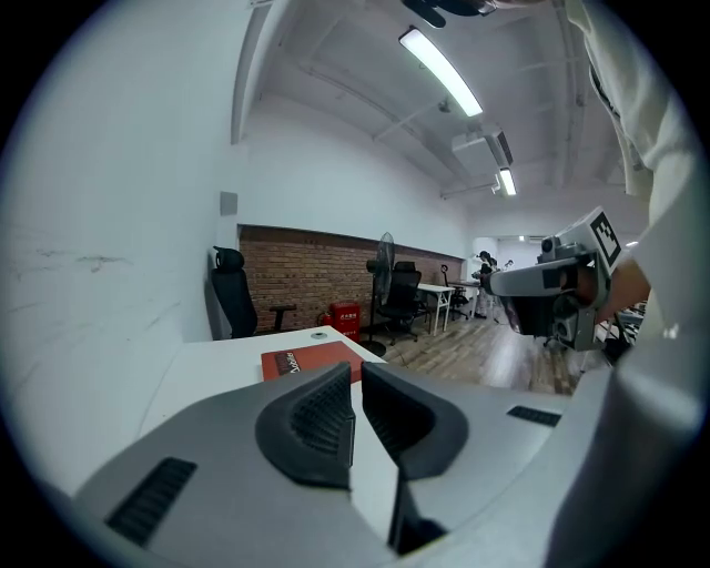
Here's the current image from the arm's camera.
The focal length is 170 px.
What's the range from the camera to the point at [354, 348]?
Estimated at 0.55 meters.

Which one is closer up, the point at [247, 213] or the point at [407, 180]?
Pretty sure it's the point at [247, 213].

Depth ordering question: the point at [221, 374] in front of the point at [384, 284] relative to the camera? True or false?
true

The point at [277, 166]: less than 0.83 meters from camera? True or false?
false

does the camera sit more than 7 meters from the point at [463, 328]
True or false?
false

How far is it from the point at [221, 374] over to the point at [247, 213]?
~1.56 meters

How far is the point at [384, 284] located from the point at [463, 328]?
Looks like 1.97 meters.

